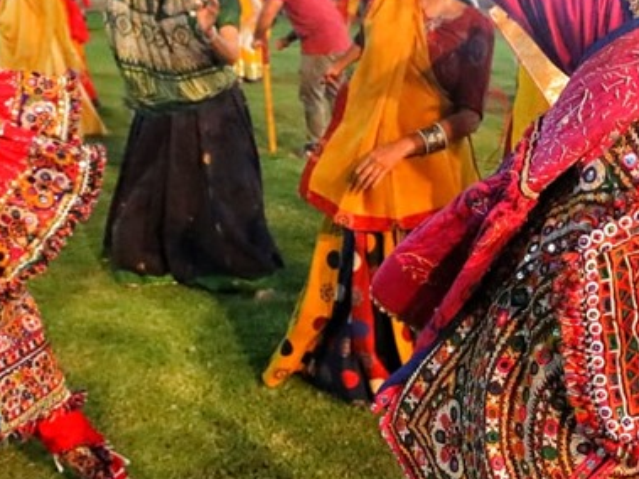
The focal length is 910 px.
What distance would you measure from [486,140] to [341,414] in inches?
232

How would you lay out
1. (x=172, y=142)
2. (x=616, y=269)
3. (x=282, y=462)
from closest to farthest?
(x=616, y=269), (x=282, y=462), (x=172, y=142)

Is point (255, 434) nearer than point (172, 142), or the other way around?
point (255, 434)

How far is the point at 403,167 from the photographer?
399 cm

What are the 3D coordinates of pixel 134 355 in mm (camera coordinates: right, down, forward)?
(-877, 579, 4970)

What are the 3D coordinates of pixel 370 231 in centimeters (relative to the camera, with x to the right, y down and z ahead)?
(25, -4, 412)

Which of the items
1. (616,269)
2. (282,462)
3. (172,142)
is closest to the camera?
(616,269)

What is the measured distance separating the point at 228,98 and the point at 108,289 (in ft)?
4.43

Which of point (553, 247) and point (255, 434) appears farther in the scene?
point (255, 434)

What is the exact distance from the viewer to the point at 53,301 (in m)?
5.73

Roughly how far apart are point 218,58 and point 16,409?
2830 mm

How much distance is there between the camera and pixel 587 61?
1.23m

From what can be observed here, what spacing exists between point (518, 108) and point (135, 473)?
7.46 feet

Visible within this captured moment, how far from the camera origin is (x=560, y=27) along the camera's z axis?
4.50 feet

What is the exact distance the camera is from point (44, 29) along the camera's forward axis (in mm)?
8763

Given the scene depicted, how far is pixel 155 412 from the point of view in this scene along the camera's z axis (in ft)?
14.4

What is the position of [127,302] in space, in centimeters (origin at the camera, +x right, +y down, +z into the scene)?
(-105, 36, 570)

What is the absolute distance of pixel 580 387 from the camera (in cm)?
112

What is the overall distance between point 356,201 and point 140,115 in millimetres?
2323

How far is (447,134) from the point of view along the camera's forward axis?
3767mm

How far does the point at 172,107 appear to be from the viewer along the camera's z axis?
576 cm

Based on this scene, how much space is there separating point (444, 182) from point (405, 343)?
81 cm
